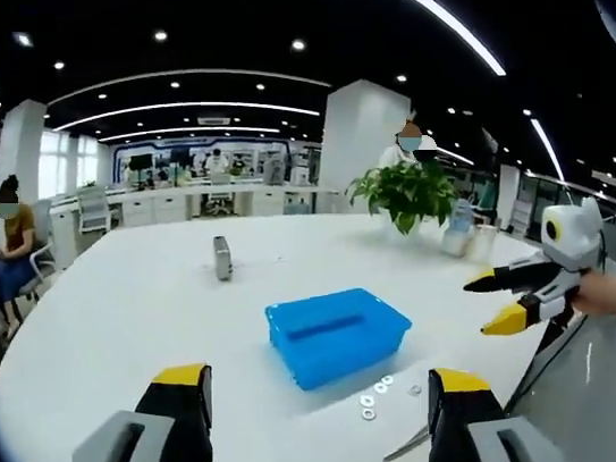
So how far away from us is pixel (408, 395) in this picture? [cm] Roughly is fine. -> 21 centimetres
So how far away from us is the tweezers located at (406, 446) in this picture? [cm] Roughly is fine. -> 15 centimetres
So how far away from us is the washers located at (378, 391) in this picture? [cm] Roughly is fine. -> 22 centimetres
